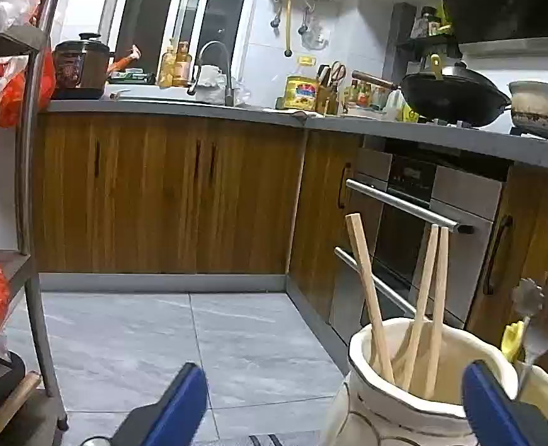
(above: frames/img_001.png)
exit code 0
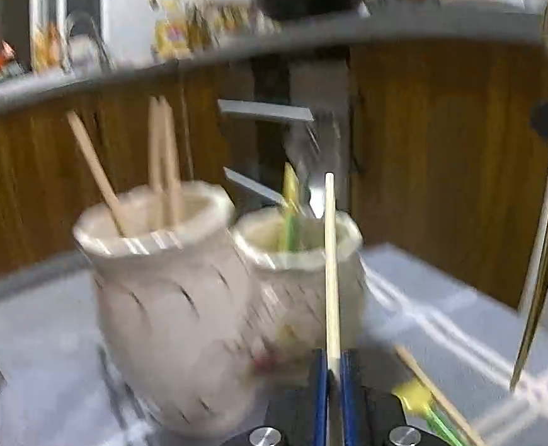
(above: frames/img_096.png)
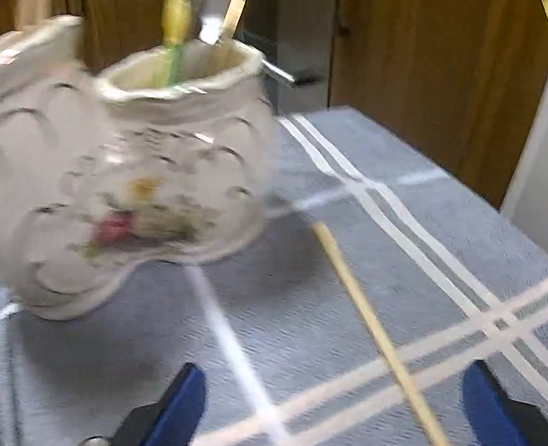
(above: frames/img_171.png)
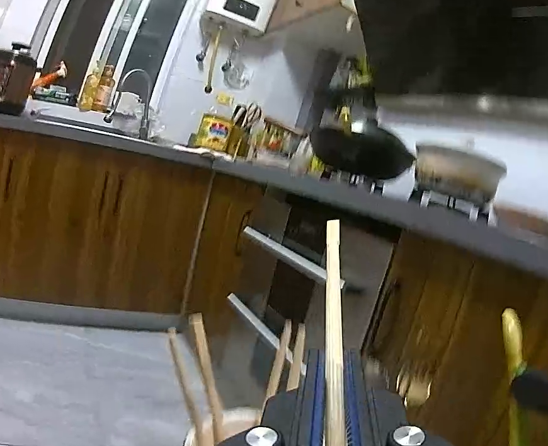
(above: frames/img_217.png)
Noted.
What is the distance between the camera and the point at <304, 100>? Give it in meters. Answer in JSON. {"result_m": 2.030}
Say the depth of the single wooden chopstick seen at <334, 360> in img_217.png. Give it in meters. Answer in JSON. {"result_m": 0.114}
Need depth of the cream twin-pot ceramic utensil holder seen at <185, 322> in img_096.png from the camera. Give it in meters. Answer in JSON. {"result_m": 0.176}
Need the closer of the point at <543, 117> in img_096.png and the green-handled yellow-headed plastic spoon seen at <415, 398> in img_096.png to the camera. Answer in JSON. {"result": "point at <543, 117> in img_096.png"}
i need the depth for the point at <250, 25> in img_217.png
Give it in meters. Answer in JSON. {"result_m": 1.894}
